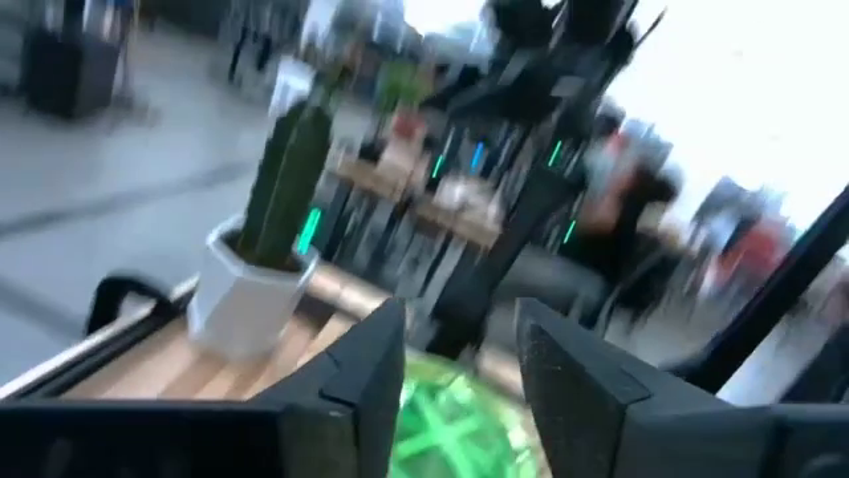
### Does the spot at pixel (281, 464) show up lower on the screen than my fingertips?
Yes.

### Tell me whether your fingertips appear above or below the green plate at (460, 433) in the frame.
Above.

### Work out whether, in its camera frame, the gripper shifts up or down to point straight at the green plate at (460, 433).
down

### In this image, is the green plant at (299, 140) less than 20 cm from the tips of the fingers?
No.

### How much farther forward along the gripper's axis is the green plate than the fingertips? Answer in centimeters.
19.0

